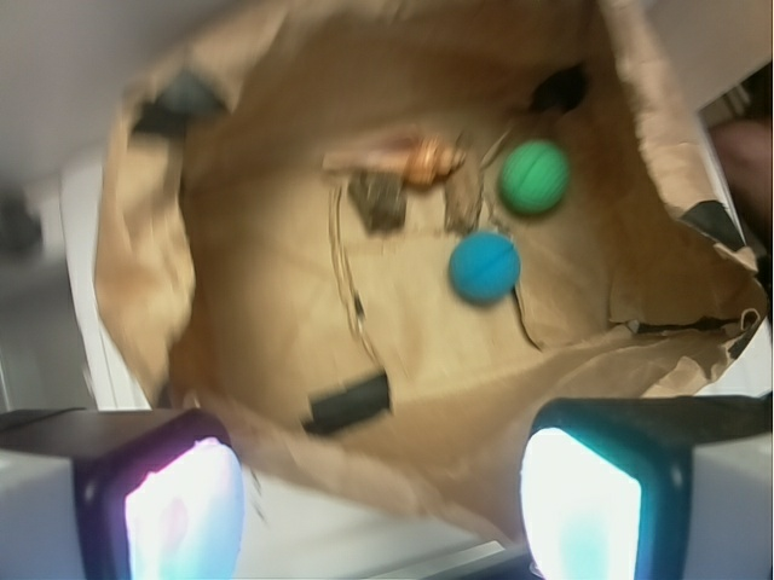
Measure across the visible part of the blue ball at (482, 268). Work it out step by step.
Real size ≈ 3.8 cm
Opposite edges: (449, 268), (519, 268)
Size in pixels = 519 − 449 = 70 px
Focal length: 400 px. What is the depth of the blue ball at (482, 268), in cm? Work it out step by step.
Distance = focal length × real size ÷ size in pixels = 400 × 3.8 ÷ 70 = 21.7 cm
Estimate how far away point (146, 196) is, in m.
0.138
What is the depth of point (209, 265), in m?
0.241
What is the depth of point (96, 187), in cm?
24.6
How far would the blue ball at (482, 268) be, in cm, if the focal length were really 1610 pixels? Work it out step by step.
Distance = focal length × real size ÷ size in pixels = 1610 × 3.8 ÷ 70 = 87.4 cm
